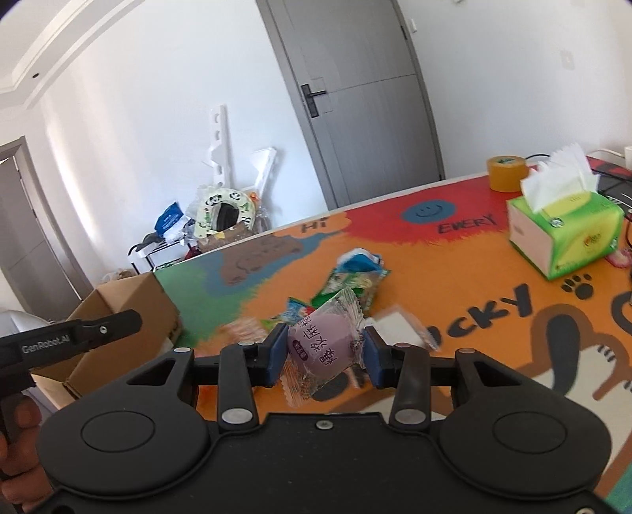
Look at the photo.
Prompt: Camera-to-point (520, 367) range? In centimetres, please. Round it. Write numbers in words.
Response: Nineteen centimetres

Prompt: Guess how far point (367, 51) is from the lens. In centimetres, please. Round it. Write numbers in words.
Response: One hundred fifty-one centimetres

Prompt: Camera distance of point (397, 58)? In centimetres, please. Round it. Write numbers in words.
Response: One hundred fifty-three centimetres

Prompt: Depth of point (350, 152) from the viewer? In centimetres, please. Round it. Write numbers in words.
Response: One hundred eighty-four centimetres

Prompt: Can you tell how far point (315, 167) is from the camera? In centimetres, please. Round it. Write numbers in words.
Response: One hundred eighty-nine centimetres

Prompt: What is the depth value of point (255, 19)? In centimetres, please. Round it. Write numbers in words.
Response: One hundred thirty-eight centimetres

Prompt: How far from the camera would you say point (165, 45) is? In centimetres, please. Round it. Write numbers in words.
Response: One hundred forty-one centimetres

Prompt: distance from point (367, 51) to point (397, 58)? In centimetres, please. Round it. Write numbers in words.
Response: Twenty centimetres

